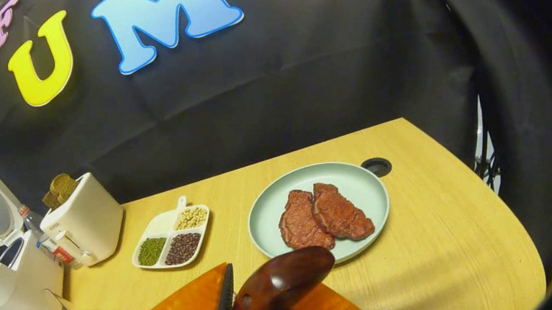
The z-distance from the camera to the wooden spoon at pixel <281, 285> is 7cm.
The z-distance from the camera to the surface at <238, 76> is 50cm.
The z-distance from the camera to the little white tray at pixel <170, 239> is 35cm.
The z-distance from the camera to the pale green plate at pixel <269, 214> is 34cm.
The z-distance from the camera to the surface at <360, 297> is 19cm.
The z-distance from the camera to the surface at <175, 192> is 51cm.
